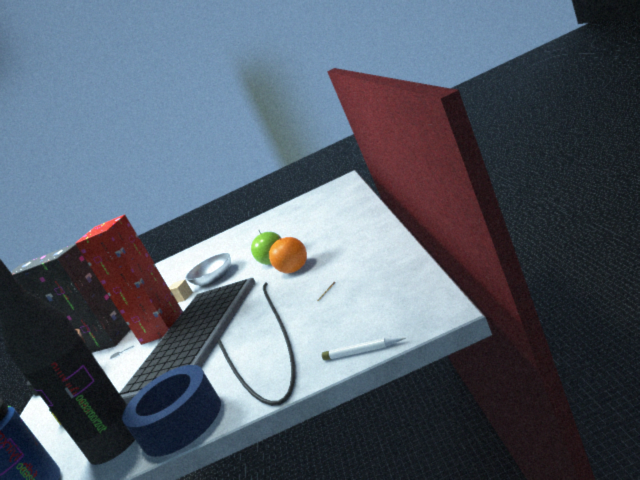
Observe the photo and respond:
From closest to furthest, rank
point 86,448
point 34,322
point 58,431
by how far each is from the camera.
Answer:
point 34,322 → point 86,448 → point 58,431

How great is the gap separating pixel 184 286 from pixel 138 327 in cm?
15.5

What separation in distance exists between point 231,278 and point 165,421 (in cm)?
49.3

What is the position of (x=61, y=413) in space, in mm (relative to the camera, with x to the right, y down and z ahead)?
(-316, 212, 699)

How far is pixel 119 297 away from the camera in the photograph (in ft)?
3.25

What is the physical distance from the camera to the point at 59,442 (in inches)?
32.60

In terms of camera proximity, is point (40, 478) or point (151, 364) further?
point (151, 364)

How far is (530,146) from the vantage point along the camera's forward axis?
3028 mm

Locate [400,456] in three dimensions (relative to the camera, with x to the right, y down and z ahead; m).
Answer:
(0.204, 0.549, 1.450)

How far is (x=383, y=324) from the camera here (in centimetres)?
73.6

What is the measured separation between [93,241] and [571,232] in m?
1.70

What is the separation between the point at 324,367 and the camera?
705mm

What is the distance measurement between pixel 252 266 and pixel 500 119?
2.98 meters

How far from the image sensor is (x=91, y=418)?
706mm

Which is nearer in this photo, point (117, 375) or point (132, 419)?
point (132, 419)

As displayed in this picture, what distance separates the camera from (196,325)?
3.137 feet

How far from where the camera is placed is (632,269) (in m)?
1.73

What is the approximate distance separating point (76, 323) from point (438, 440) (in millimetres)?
912

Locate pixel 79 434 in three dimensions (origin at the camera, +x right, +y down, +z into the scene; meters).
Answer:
(-0.299, 0.242, 0.710)

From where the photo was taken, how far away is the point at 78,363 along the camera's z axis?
69.8 cm

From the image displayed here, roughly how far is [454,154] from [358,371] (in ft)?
0.89

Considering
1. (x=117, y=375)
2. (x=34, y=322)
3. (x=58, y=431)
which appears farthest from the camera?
(x=117, y=375)

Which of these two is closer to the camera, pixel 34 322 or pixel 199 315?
pixel 34 322
